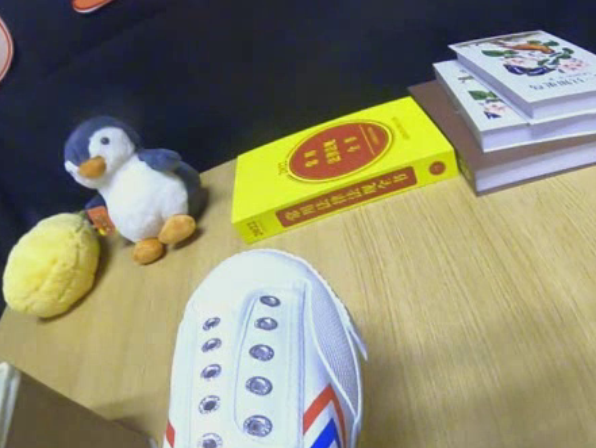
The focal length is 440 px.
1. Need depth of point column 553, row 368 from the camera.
about 257 mm
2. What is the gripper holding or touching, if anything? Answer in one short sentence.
The gripper can't be clearly seen holding or touching anything.
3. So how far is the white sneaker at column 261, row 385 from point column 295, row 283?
about 56 mm
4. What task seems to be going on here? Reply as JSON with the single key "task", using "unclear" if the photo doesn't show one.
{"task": "unclear"}
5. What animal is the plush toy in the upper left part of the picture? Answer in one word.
Penguin
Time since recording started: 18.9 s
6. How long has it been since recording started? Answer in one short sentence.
It has been 18.9 s since recording started.
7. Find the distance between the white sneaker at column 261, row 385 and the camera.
about 141 mm
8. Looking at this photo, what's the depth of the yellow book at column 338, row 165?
about 507 mm
